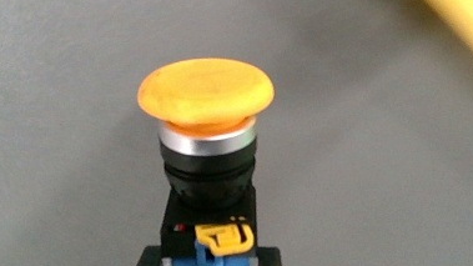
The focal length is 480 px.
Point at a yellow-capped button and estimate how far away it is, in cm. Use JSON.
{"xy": [204, 95], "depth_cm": 12.8}
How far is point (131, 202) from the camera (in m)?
0.271
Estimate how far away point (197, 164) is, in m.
0.132
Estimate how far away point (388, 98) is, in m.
0.262
